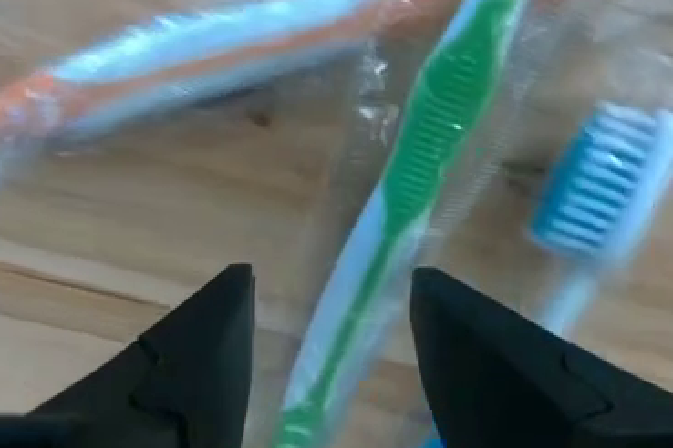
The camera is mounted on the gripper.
Is the green toothbrush seen at 440,130 sitting left or right of the orange toothbrush seen at 181,48 in the photo?
right

Considering only the vertical axis of the image, is the green toothbrush seen at 440,130 down or up from the orange toothbrush seen at 181,48?
down

